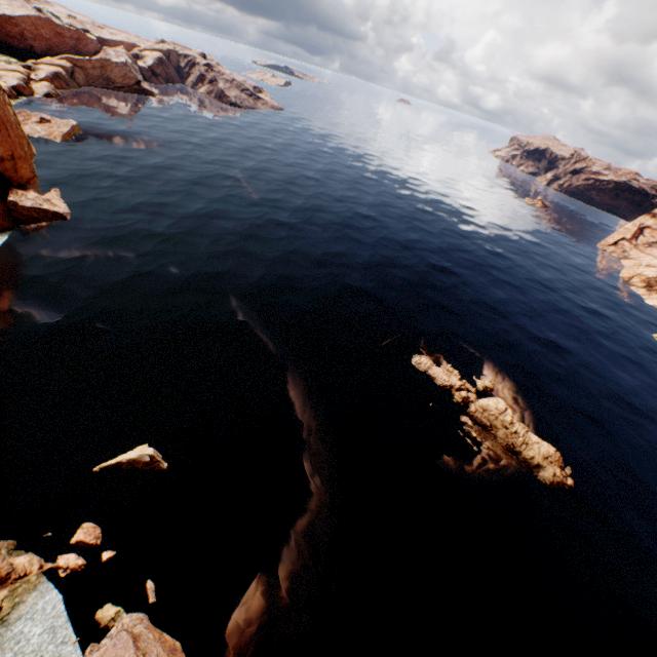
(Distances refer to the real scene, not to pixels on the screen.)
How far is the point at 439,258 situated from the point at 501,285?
1156 centimetres

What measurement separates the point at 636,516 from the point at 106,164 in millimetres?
83499

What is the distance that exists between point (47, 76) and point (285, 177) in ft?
213

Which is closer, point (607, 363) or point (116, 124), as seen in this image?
point (607, 363)

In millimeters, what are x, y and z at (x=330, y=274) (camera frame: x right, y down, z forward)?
(219, -7660, 46688)

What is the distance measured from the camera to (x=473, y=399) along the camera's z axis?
33.6 meters

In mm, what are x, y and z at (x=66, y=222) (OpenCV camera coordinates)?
(-32886, -13322, 41188)

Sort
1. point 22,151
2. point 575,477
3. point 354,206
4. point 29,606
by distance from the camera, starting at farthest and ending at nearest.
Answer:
point 354,206 → point 22,151 → point 575,477 → point 29,606

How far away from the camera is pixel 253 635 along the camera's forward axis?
17.4 m

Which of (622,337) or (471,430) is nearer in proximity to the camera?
(471,430)

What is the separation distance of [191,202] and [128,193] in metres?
8.95

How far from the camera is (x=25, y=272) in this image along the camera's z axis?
33156mm

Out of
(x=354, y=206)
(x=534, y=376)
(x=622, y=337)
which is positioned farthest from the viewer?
(x=354, y=206)

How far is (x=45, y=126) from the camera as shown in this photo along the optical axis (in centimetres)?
6034

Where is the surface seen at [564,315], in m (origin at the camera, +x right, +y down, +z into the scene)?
(39.06, -2.13, 54.47)

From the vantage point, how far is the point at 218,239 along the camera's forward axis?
46688mm

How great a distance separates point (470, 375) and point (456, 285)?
20.5m

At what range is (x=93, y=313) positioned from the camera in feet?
103

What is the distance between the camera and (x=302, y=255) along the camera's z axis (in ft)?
161

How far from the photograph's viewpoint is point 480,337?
43.8m

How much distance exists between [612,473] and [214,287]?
4523cm

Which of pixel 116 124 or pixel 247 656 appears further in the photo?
pixel 116 124

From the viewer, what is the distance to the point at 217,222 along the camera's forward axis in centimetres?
5044
